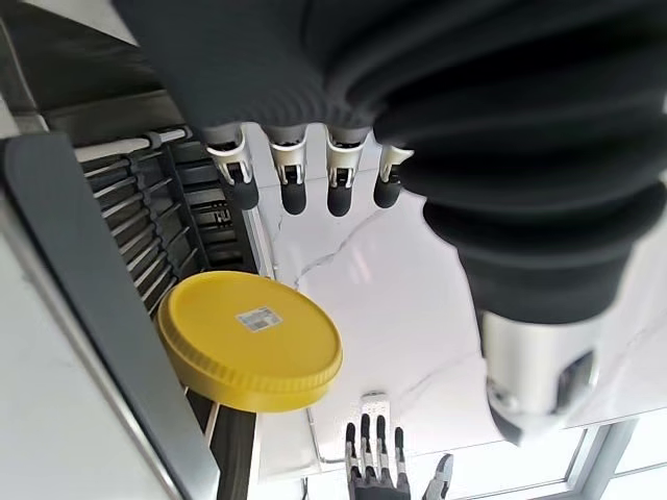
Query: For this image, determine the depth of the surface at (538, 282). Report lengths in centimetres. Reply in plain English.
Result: The camera is 6.4 cm from the surface at (538, 282).
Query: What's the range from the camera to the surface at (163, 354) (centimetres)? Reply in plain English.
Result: About 14.2 cm.
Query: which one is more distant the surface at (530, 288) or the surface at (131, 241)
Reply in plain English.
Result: Looks like the surface at (131, 241).
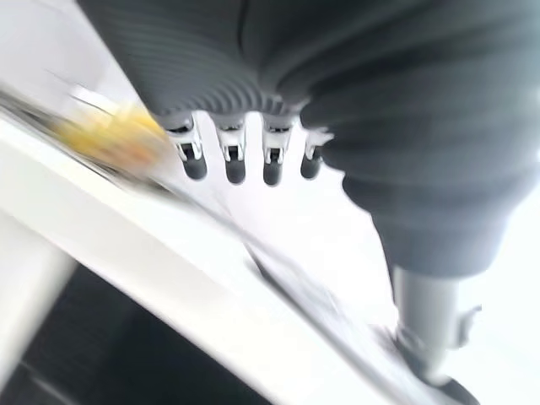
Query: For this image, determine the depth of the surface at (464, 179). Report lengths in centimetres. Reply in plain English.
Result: The camera is 5.5 cm from the surface at (464, 179).
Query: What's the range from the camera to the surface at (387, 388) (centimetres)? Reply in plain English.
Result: About 18.9 cm.
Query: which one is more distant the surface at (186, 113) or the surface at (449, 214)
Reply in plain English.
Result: Looks like the surface at (186, 113).
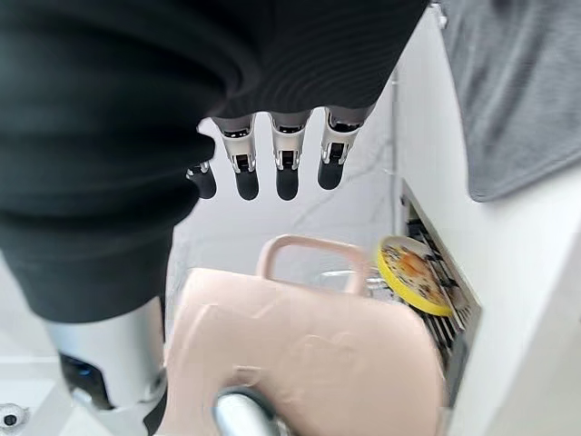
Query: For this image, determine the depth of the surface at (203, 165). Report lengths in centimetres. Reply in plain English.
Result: The camera is 14.7 cm from the surface at (203, 165).
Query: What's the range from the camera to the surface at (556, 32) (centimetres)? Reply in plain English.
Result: About 18.0 cm.
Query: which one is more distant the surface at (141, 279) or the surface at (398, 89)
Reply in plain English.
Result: Looks like the surface at (398, 89).
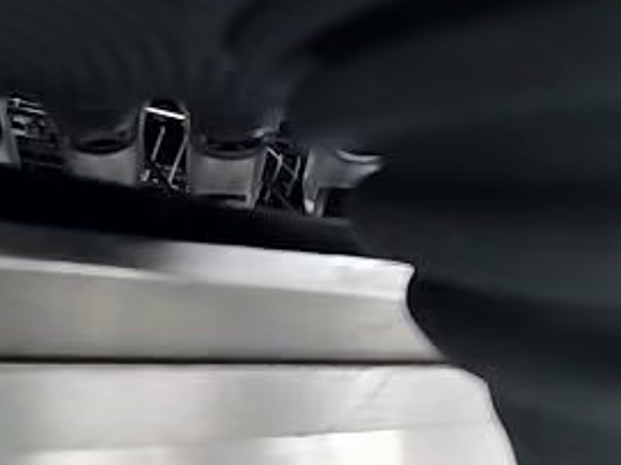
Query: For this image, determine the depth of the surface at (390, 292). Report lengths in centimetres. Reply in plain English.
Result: The camera is 11.8 cm from the surface at (390, 292).
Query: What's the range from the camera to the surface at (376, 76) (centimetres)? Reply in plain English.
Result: About 7.1 cm.
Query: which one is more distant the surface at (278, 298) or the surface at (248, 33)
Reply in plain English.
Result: Looks like the surface at (278, 298).
